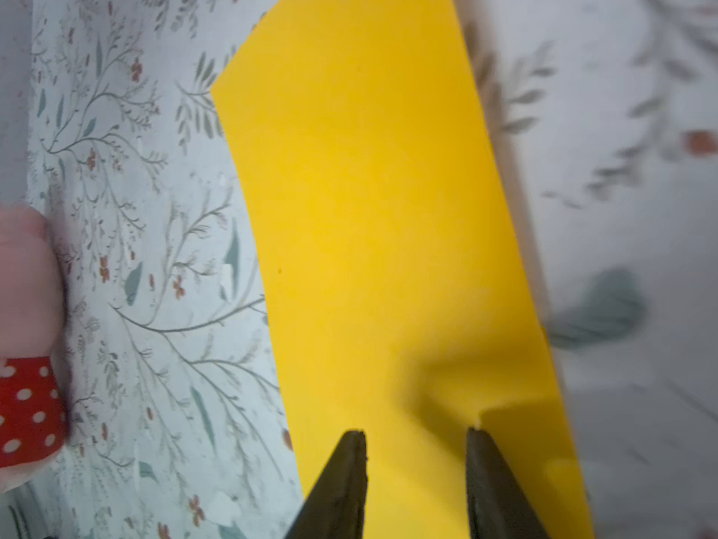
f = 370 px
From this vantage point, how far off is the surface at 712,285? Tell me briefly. Looking through the camera, the surface at 712,285 is about 6.1 centimetres away.
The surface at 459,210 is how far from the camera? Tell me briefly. The estimated depth of the surface at 459,210 from the camera is 9.2 centimetres.
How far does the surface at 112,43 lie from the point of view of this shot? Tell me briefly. Relative to the camera, the surface at 112,43 sits at a depth of 26.1 centimetres.
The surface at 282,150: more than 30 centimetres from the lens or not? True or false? false
